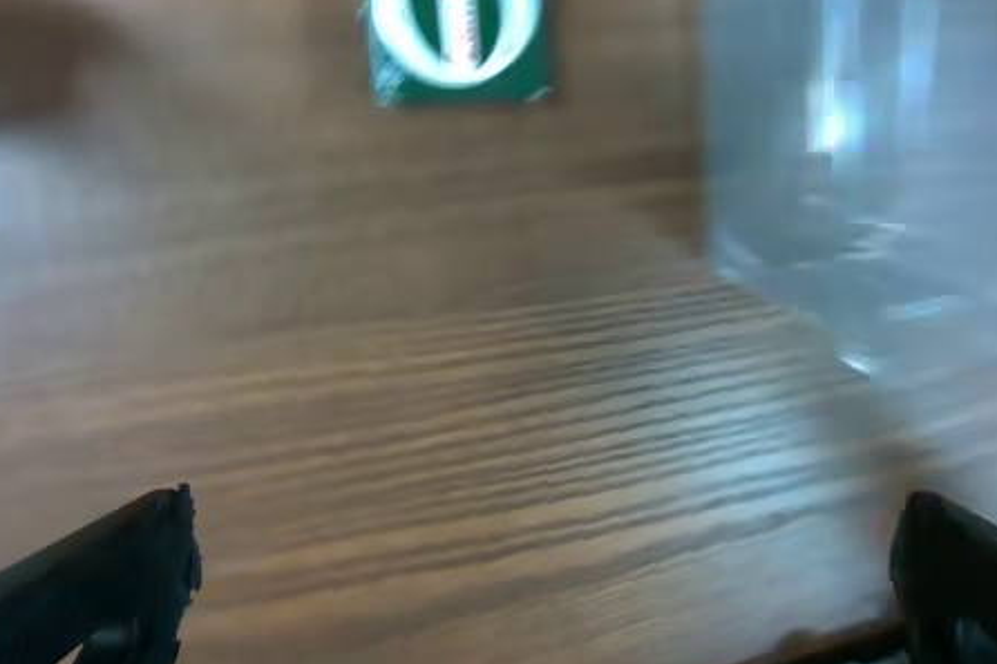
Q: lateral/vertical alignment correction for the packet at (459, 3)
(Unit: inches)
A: Left 1.2 inches and up 1.7 inches
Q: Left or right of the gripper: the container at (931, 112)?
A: Right
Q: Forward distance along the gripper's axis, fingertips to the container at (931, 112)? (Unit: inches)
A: Roughly 11.2 inches
